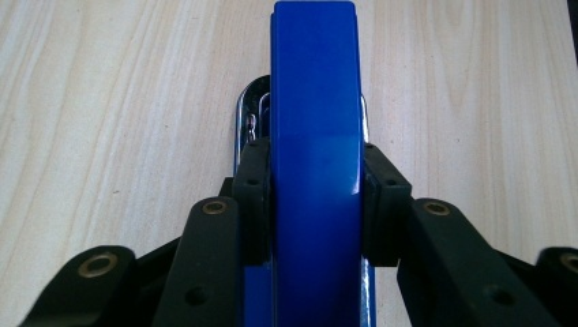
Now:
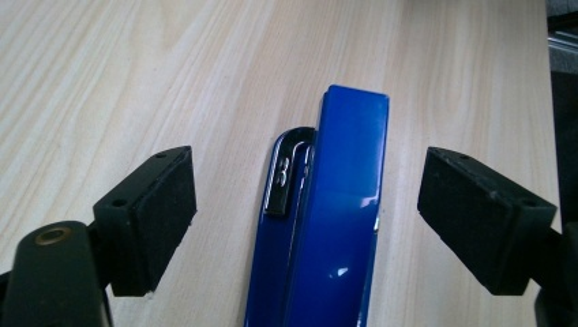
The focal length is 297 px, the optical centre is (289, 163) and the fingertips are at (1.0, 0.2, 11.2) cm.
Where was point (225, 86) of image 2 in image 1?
[195, 28]
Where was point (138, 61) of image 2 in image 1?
[89, 12]
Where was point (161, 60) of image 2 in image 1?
[117, 7]
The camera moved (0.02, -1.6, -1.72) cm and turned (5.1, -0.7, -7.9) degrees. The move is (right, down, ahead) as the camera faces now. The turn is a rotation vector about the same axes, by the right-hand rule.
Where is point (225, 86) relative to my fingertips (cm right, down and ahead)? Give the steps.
In image 1: (195, 28)
Lens distortion: small
Without the rotation = (195, 28) rotated by (-5.1, 0.7, 7.9) degrees = (219, 48)
Shift in y = 48 - 86 = -38 px
Pixels from centre = 48 - 163 = -115 px
Depth = (focal length * move down - pixels from centre * move ahead) / shift = (297 * (-1.6) - (-115) * (-1.72)) / (-38) = (-475.2 - 197.8) / (-38) = -673 / (-38) = 17.7 cm
Right of the camera = (x - centre x) * depth / focal length = (225 - 289) * 17.7 / 297 = -3.8 cm
Down from the camera = (y - centre y) * depth / focal length = (86 - 163) * 17.7 / 297 = -4.6 cm
Offset = (right, down, depth) - fingertips = (-3.8, -4.6, 17.7) - (1.0, 0.2, 11.2) = (-4.8, -4.8, 6.5) cm
Between the fingers? no
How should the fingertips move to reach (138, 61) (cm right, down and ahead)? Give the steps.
In image 1: (89, 12)
Lens distortion: small
Without the rotation = (89, 12) rotated by (-5.1, 0.7, 7.9) degrees = (122, 21)
Shift in y = 21 - 61 = -40 px
Pixels from centre = 21 - 163 = -142 px
Depth = (focal length * move down - pixels from centre * move ahead) / shift = (297 * (-1.6) - (-142) * (-1.72)) / (-40) = (-475.2 - 244.24) / (-40) = -719.44 / (-40) = 18.0 cm
Right of the camera = (x - centre x) * depth / focal length = (138 - 289) * 18.0 / 297 = -9.2 cm
Down from the camera = (y - centre y) * depth / focal length = (61 - 163) * 18.0 / 297 = -6.2 cm
Offset = (right, down, depth) - fingertips = (-9.2, -6.2, 18.0) - (1.0, 0.2, 11.2) = (-10.2, -6.4, 6.8) cm
Between the fingers? no
